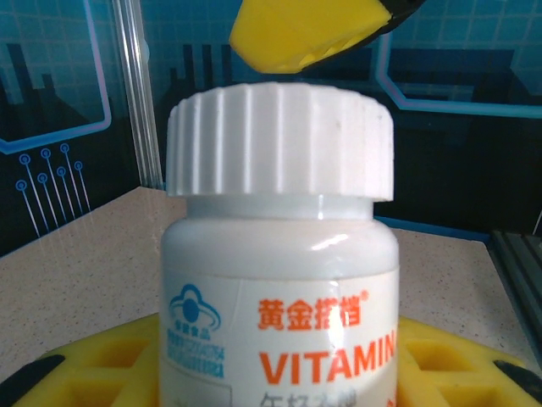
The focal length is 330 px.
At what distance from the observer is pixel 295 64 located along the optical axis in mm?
117

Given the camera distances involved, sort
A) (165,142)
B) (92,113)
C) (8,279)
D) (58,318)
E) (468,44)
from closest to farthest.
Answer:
1. (58,318)
2. (8,279)
3. (468,44)
4. (92,113)
5. (165,142)

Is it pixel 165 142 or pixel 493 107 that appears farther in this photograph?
pixel 165 142

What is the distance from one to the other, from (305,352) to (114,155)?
754 millimetres

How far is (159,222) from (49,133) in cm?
24.2

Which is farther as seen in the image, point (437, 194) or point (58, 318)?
point (437, 194)

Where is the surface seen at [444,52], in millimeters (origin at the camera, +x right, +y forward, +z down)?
(271, 510, -236)

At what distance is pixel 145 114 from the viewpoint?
28.69 inches

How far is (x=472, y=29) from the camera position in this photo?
48.8cm

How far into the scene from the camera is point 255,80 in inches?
24.87

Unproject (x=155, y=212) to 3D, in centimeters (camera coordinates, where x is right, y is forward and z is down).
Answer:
(-22.5, 64.1, 1.8)

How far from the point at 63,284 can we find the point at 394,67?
1.956 feet

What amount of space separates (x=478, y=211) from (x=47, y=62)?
0.784 meters

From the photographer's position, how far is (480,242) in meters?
0.543

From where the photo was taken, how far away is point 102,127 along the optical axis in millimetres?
664

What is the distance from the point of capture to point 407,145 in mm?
581

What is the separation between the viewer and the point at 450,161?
0.566 m
